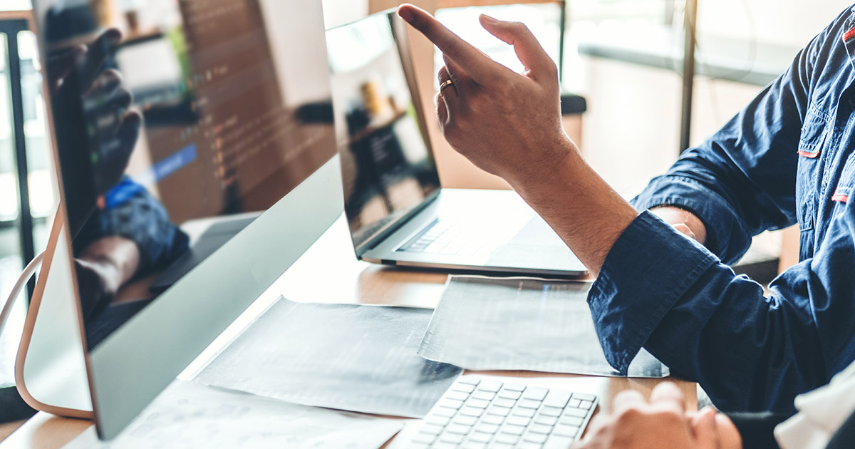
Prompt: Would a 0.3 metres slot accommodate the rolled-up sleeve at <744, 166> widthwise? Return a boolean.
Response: True

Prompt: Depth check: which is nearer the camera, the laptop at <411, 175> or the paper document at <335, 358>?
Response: paper document

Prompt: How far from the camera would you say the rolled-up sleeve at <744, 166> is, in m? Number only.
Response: 1.405

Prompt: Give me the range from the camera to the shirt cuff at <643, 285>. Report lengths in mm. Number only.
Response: 1047

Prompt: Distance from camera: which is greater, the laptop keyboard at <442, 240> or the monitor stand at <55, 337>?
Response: laptop keyboard

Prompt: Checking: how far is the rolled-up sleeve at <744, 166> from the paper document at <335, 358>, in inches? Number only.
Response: 24.4

